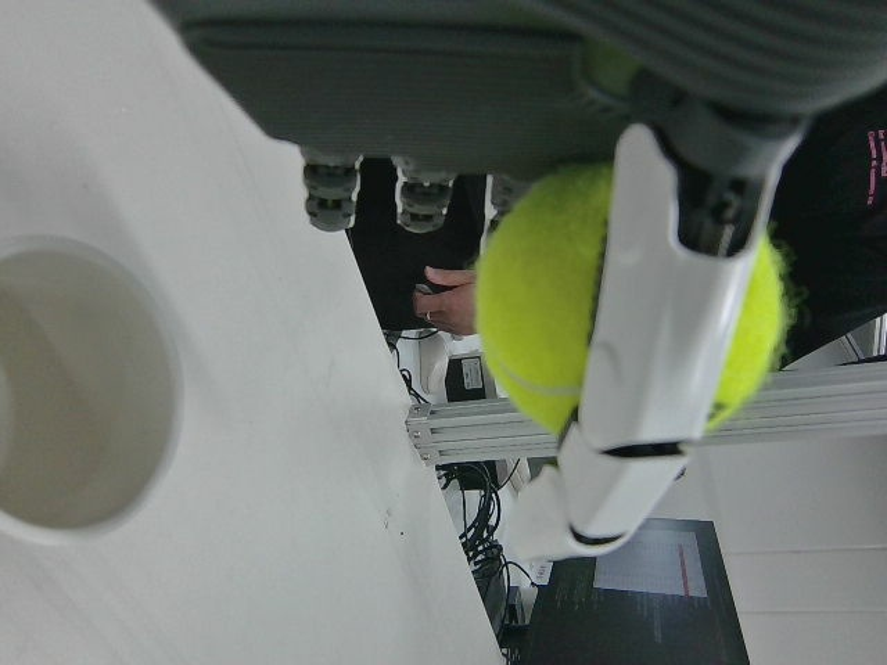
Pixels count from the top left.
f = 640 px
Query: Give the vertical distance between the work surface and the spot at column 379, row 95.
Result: 9.1 inches
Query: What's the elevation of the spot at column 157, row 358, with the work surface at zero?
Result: 3.4 inches
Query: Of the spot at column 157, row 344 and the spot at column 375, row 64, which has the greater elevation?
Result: the spot at column 375, row 64
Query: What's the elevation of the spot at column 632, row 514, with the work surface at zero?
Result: 10.0 inches
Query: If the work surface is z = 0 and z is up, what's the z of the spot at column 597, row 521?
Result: 9.8 inches
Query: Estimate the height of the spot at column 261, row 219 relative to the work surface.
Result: 0.0 inches
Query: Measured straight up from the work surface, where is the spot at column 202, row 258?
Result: 0.0 inches
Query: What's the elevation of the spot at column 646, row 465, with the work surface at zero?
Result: 10.1 inches
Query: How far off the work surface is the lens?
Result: 10.3 inches
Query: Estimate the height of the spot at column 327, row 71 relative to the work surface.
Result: 8.9 inches
